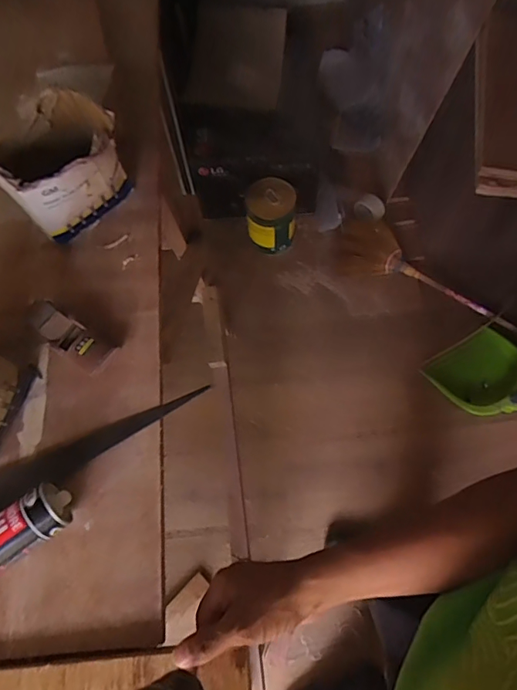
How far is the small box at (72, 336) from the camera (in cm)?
51.8
